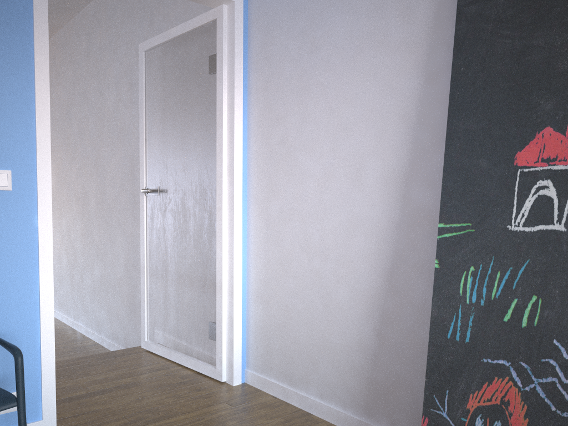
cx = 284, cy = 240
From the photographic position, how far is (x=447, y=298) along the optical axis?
1616mm

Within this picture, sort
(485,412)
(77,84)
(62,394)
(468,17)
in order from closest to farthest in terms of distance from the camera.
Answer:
(485,412) < (468,17) < (62,394) < (77,84)

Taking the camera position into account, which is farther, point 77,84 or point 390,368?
point 77,84

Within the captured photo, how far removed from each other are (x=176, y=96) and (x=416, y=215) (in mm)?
1791

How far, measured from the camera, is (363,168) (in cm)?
208

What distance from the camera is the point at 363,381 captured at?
2122 millimetres

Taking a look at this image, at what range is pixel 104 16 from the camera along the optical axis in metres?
4.20

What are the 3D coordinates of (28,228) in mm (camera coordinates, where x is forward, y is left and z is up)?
(2016, 1049, 46)

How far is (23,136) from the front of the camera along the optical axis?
1.99 m

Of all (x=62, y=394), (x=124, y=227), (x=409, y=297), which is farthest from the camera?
(x=124, y=227)

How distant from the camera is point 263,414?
2.35m

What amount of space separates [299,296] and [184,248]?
0.92 meters

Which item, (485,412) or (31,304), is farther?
(31,304)

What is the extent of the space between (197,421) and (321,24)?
191cm

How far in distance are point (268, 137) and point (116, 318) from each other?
247 centimetres

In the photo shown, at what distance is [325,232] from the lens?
7.43 feet

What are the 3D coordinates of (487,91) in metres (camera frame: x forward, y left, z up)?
(1.56, -0.64, 0.47)

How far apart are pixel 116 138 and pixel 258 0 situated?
2021mm

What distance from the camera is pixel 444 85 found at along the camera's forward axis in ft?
5.83

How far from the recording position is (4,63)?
6.32 ft

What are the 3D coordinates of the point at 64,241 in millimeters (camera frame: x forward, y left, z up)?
(5280, 2364, -17)

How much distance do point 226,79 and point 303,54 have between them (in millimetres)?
523

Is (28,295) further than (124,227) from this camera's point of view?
No
